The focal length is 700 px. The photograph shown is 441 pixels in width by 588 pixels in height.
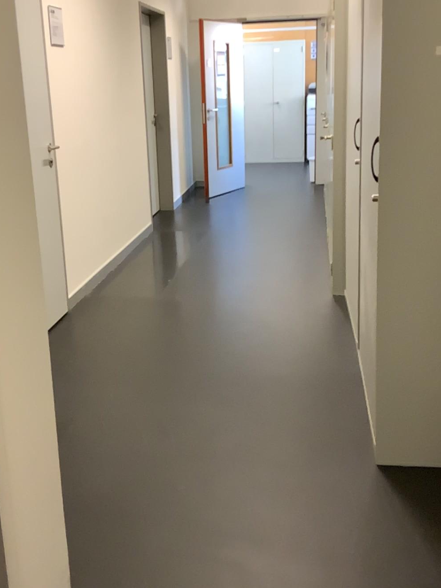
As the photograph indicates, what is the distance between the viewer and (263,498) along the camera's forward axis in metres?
2.36

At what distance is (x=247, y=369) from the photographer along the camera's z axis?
3398 mm

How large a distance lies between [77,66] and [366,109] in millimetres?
2675

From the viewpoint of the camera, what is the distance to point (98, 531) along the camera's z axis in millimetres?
2216

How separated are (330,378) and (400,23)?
5.47 ft

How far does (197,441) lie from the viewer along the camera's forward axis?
108 inches

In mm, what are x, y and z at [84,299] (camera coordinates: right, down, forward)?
(-866, 32, 4489)

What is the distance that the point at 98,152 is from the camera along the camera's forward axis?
476 cm

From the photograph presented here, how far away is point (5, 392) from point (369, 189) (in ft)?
4.60

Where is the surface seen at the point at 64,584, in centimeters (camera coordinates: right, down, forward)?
(-41, 77, 192)

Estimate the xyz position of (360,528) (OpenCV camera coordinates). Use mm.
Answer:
(425, 712, 2202)

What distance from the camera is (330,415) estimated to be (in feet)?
9.57

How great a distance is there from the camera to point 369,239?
2.42m

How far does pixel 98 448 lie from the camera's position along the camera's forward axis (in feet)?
8.85

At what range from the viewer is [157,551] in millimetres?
2111

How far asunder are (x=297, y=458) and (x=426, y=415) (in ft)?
1.59

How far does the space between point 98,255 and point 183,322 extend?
43.5 inches
